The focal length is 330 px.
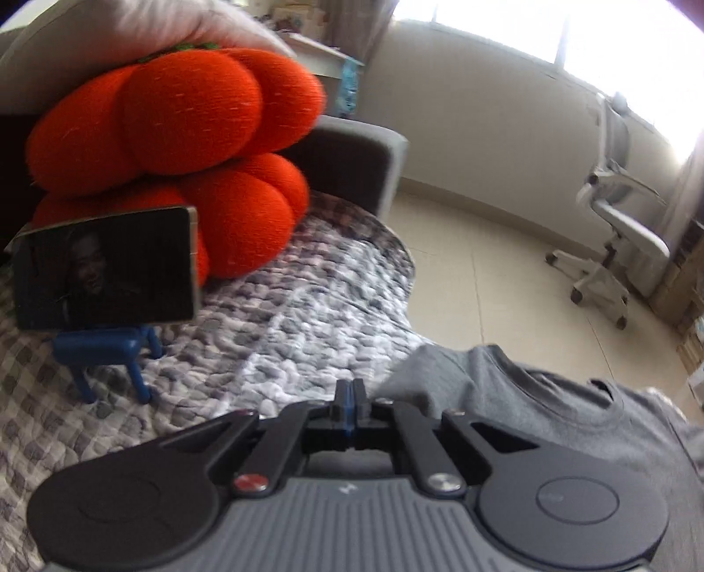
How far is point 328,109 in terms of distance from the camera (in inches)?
54.42

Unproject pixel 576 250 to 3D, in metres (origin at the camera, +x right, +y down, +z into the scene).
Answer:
(1.507, -0.397, 1.758)

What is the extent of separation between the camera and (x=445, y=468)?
66mm

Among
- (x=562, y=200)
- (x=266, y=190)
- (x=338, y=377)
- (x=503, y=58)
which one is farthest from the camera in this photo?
(x=562, y=200)

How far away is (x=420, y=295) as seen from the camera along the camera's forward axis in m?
1.103

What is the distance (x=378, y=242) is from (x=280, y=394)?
1.085ft

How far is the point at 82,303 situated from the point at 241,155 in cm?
21.5

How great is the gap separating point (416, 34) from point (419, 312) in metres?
1.581

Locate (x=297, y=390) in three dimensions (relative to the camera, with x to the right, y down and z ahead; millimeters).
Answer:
(-36, 58, 234)

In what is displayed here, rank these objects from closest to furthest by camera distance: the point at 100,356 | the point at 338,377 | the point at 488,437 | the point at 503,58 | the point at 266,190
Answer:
the point at 488,437 < the point at 100,356 < the point at 338,377 < the point at 266,190 < the point at 503,58

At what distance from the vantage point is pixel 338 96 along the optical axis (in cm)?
129.1

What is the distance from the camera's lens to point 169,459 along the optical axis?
0.063m

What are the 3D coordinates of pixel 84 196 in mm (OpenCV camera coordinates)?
(-257, -111, 231)

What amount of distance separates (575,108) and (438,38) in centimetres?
89.6

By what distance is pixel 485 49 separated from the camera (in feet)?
4.193

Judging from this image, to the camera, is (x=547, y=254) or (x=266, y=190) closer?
(x=266, y=190)

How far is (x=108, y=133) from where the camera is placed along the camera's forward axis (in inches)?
6.96

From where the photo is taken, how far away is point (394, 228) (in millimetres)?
1477

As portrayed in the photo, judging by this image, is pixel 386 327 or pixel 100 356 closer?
pixel 100 356

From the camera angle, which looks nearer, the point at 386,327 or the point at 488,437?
the point at 488,437

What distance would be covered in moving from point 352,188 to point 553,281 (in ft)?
4.508

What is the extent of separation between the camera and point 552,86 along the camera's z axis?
4.193 feet

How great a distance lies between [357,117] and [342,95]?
1.413ft
